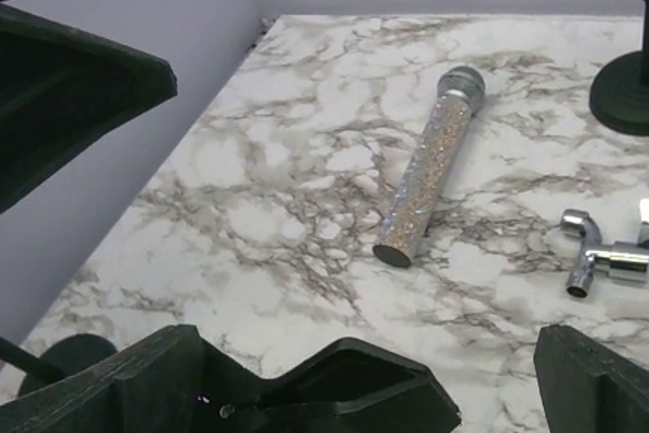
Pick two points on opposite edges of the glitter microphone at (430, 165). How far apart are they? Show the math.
Physical size: about 3.6 cm
Endpoints: (411, 158), (446, 172)
Apparent size = sqrt((446 - 411)^2 + (172 - 158)^2) = 38 px
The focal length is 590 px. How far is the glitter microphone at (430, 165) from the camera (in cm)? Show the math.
Depth = focal length * physical size / apparent size = 590 * 3.6 / 38 = 55.9 cm
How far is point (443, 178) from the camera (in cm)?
56.8
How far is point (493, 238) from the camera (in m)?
0.537
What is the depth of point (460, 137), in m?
0.593
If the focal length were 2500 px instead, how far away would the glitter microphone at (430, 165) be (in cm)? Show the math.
Depth = focal length * physical size / apparent size = 2500 * 3.6 / 38 = 236.8 cm
